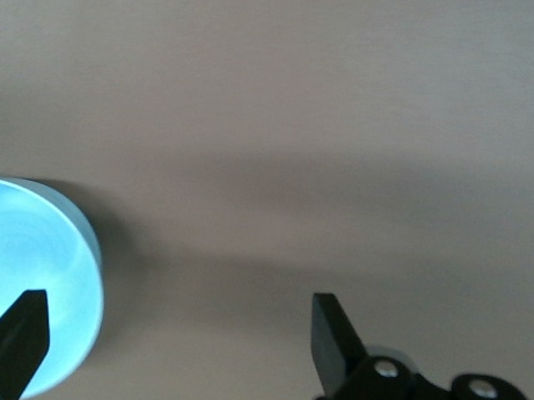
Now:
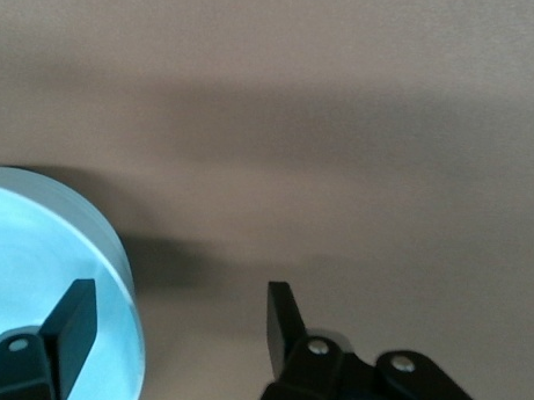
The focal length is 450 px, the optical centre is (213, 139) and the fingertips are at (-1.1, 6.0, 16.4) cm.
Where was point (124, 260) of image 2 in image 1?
[98, 250]
